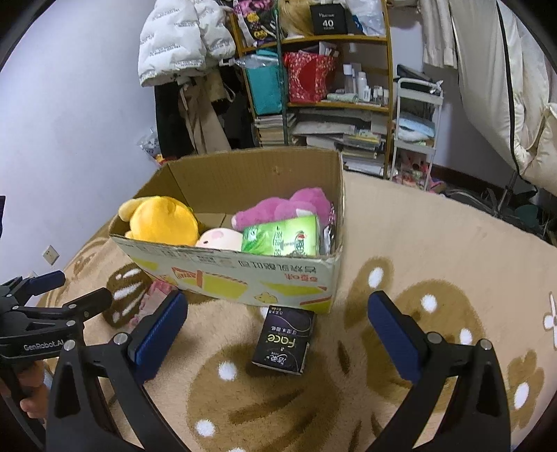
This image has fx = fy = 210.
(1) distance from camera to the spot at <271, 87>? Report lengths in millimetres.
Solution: 808 millimetres.
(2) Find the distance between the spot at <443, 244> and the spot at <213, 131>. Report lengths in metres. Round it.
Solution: 1.13 metres.
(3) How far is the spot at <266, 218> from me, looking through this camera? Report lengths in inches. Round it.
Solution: 9 inches.
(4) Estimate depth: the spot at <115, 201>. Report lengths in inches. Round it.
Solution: 39 inches.
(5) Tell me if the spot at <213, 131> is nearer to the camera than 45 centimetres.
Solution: No.
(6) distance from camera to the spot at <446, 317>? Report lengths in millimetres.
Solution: 170 millimetres.
